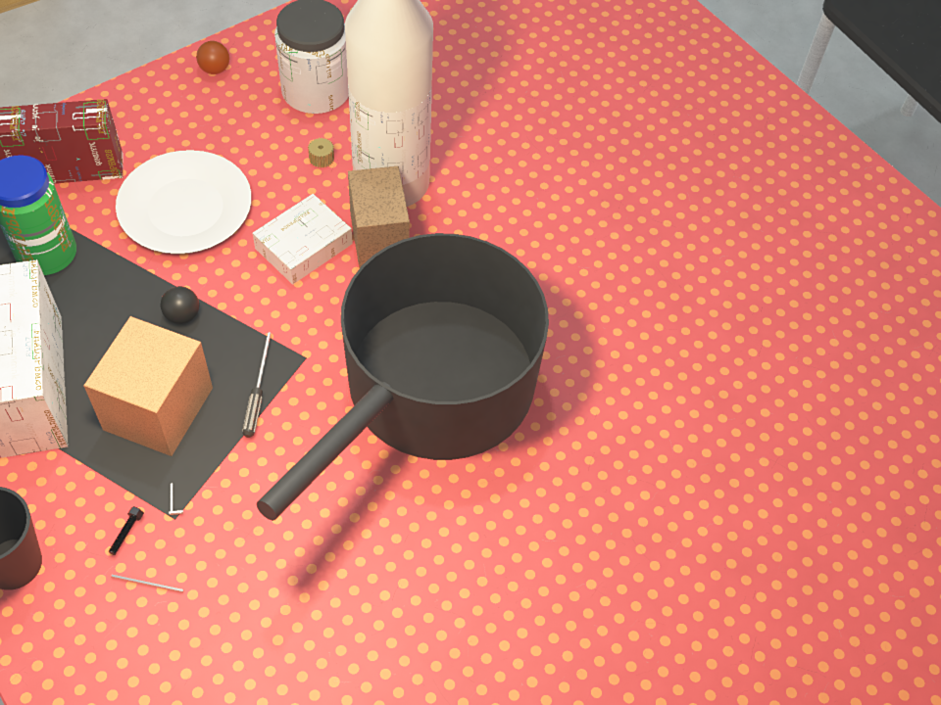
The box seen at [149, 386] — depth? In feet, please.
3.7 ft.
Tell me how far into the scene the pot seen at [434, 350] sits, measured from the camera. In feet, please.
4.2 ft.
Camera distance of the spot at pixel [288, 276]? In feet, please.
4.3 ft.
